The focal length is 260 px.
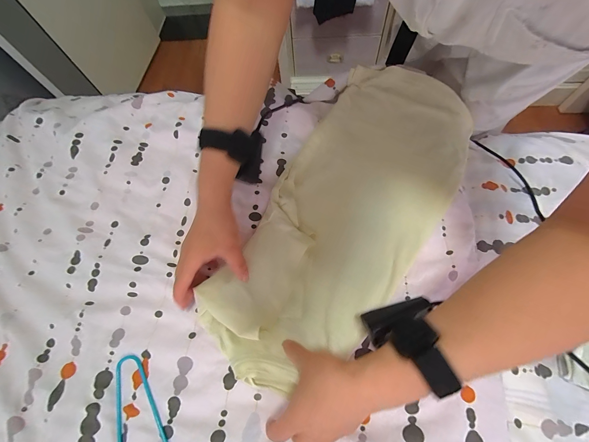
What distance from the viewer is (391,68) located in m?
0.442

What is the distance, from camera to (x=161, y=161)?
1.402ft

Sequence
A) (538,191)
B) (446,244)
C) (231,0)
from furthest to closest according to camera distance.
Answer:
(538,191), (446,244), (231,0)

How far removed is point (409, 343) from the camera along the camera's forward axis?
0.206 meters

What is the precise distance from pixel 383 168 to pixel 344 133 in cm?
8.7

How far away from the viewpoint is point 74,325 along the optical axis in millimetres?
338

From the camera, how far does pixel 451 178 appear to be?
1.181ft

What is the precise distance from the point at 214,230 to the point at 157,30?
2.063 meters

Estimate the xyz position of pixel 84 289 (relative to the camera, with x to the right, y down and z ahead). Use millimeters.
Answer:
(-287, 94, 354)

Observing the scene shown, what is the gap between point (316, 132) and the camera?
0.423m

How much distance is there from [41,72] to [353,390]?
5.301ft

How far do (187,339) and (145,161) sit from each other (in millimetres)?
289

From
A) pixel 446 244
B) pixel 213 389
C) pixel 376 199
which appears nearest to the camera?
pixel 213 389

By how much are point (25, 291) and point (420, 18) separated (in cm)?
57.0

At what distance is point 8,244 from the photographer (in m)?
0.382

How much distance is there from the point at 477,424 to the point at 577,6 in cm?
34.4

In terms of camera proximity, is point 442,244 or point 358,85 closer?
point 442,244

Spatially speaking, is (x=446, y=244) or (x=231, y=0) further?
(x=446, y=244)

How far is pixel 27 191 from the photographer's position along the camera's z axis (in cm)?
41.8

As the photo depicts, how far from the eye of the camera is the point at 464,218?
0.352 metres

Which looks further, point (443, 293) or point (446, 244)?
point (446, 244)

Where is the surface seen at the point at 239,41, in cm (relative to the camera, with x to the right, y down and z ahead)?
(-5.7, -18.4, 26.6)

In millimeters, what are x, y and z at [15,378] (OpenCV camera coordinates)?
(-349, 197, 323)
